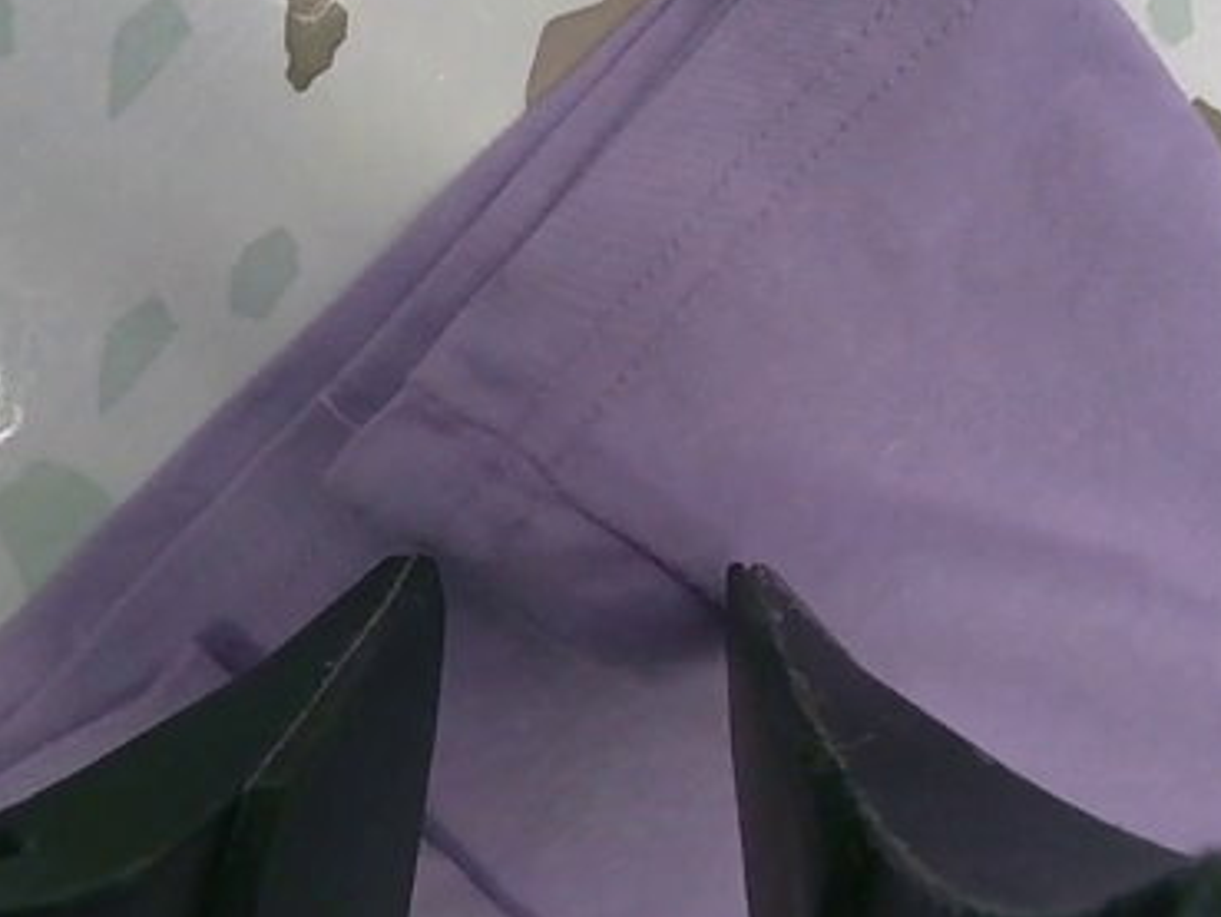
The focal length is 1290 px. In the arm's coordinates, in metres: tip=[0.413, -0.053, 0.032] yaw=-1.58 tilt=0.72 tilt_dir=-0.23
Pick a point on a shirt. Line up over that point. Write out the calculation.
Shirt: at (994, 306)
Where the gripper would land: (556, 549)
Gap right in the picture ~ 0.059 m
Gap up in the picture ~ 0.032 m
Picture right, in the arm's axes = (cos(yaw), sin(yaw)) = (cos(-1.58), sin(-1.58)) = (-0.009, -1.000)
Picture up, in the arm's axes = (-sin(yaw), cos(yaw)) = (1.000, -0.009)
Move = gap right * picture right + gap up * picture up = 0.059 * (-0.009, -1.000) + 0.032 * (1.000, -0.009) = (0.031, -0.059) m
Target = tip + move = (0.413, -0.053) + (0.031, -0.059) = (0.444, -0.112) m
Length of the move = sqrt(0.031**2 + (-0.059)**2) = 0.067 m
Lined up already (within 0.02 m)? 0.067 >= 0.02, so no
